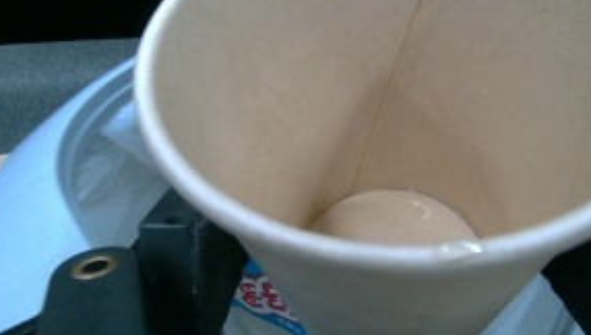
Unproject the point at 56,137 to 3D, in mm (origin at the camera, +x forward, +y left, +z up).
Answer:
(165, 82, 11)

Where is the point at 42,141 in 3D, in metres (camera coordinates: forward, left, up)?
(0.165, 0.087, 0.009)

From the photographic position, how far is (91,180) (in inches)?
6.78

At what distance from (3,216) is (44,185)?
0.014 m

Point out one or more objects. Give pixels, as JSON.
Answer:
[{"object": "cup wall", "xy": [406, 127]}]

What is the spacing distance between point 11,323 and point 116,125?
0.081 metres

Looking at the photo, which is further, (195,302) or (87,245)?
(87,245)

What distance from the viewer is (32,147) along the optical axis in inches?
6.48

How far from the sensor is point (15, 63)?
5.416 feet

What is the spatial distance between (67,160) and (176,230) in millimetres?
111

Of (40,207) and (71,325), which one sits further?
(40,207)

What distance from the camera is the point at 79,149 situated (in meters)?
0.170

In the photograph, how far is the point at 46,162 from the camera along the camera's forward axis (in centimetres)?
15.7

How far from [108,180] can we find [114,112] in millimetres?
27

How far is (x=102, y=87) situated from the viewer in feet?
0.594

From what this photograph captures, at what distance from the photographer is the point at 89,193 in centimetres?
17.0

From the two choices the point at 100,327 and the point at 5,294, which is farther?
the point at 5,294

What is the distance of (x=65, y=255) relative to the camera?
0.136 meters
